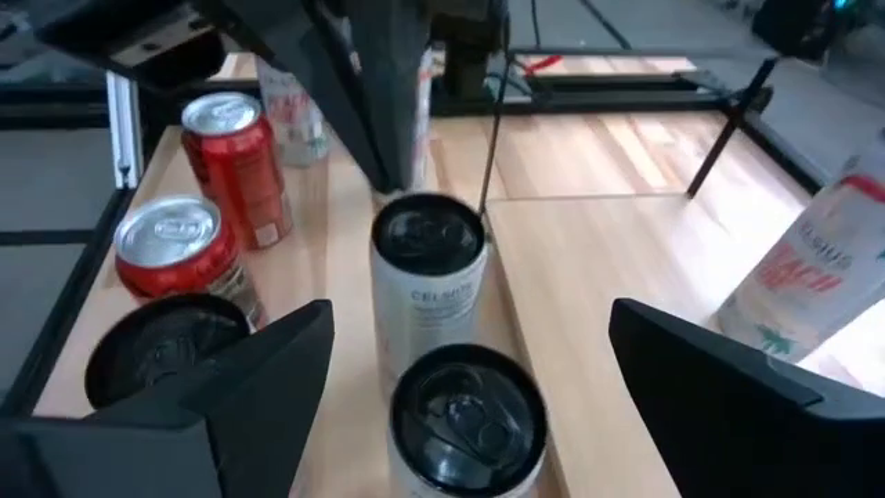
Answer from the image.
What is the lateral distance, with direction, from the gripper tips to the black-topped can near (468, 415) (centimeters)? left: 0.1
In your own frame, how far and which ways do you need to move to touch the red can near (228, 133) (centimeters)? left: 16.0; up: 1.9; forward: 22.8
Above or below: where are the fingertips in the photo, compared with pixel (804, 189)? Below.
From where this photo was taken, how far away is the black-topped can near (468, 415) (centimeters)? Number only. 15.2
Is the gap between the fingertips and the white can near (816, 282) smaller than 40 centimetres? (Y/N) Y.
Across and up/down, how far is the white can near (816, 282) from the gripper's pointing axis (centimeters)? right: 19.9; down: 5.1
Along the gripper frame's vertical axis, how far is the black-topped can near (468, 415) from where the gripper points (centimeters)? down: 5.2
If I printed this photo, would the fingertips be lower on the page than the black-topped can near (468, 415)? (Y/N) N.
